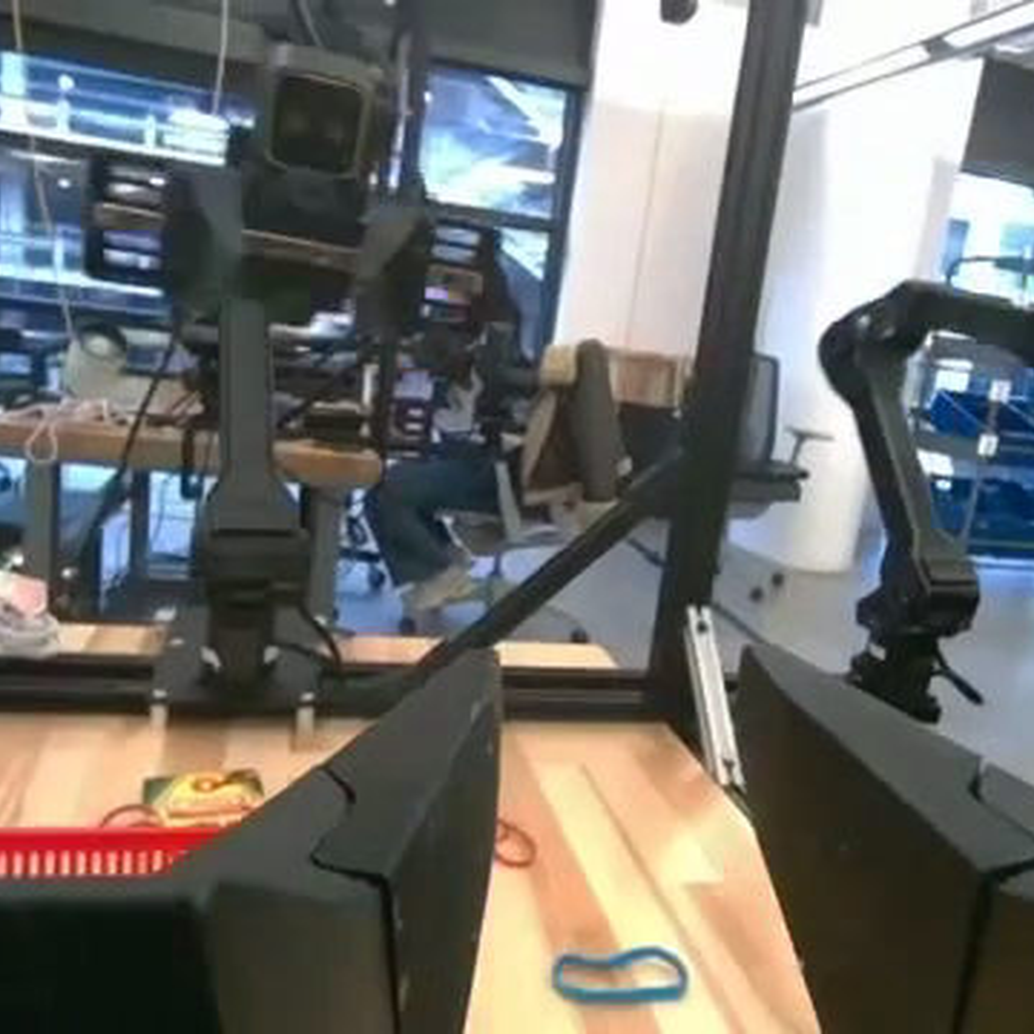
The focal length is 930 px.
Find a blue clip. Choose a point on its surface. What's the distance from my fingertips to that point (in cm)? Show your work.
Where the fingertips would meet: pixel (632, 688), depth ≈ 11.0 cm
Blue clip: pixel (601, 963), depth ≈ 49.0 cm
Ahead = object depth − fingertip depth = 49.0 − 11.0 = 38.0 cm
Right of the fingertips ≈ 1.9 cm
Down from the fingertips ≈ 21.2 cm
Total distance = √(ahead² + right² + down²) = √(38.0² + 1.9² + 21.2²) = 43.6 cm
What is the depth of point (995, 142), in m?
4.633
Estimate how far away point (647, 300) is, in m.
4.255
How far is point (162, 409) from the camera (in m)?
1.969
